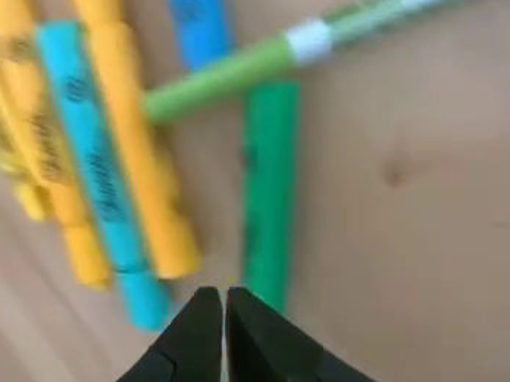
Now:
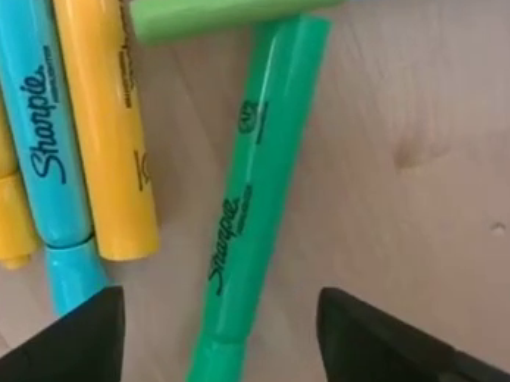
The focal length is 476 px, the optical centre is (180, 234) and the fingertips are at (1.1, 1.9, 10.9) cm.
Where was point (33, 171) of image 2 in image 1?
[101, 218]
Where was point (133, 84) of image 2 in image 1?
[163, 149]
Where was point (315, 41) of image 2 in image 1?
[283, 100]
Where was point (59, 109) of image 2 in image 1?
[116, 174]
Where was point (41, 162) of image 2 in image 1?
[107, 211]
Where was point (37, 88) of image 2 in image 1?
[99, 162]
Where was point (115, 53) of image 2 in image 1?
[146, 131]
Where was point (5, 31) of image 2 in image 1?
[75, 127]
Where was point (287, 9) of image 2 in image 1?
[252, 82]
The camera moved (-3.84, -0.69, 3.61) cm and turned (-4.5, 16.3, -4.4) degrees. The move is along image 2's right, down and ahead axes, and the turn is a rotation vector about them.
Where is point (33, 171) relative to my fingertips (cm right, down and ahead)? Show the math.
Match in image 1: (101, 218)
Lens distortion: small
Without the rotation = (101, 218) rotated by (4.5, -16.3, 4.4) degrees = (-47, 165)
Disparity in x = -47 - 33 = -80 px
Pixels from centre = -47 - 180 = -227 px
Depth = (focal length · move right - pixels from centre · move ahead) / disparity = (476 · (-3.84) - (-227) · 3.61) / (-80) = (-1827.84 - (-819.47)) / (-80) = -1008.37 / (-80) = 12.6 cm
Right of the camera = (x - centre x) · depth / focal length = (33 - 180) · 12.6 / 476 = -3.9 cm
Down from the camera = (y - centre y) · depth / focal length = (171 - 234) · 12.6 / 476 = -1.7 cm
From the fingertips = (right, down, depth) - fingertips = (-3.9, -1.7, 12.6) - (1.1, 1.9, 10.9) = (-5.0, -3.6, 1.7) cm
Between the fingers? no
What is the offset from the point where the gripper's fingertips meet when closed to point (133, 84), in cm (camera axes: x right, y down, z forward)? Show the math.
Match in image 1: (163, 149)
Lens distortion: small
Without the rotation = (163, 149) rotated by (4.5, -16.3, 4.4) degrees = (29, 98)
Disparity in x = 29 - 133 = -104 px
Pixels from centre = 29 - 180 = -151 px
Depth = (focal length · move right - pixels from centre · move ahead) / disparity = (476 · (-3.84) - (-151) · 3.61) / (-104) = (-1827.84 - (-545.11)) / (-104) = -1282.73 / (-104) = 12.3 cm
Right of the camera = (x - centre x) · depth / focal length = (133 - 180) · 12.3 / 476 = -1.2 cm
Down from the camera = (y - centre y) · depth / focal length = (84 - 234) · 12.3 / 476 = -3.9 cm
From the fingertips = (right, down, depth) - fingertips = (-1.2, -3.9, 12.3) - (1.1, 1.9, 10.9) = (-2.3, -5.8, 1.4) cm
Between the fingers? no
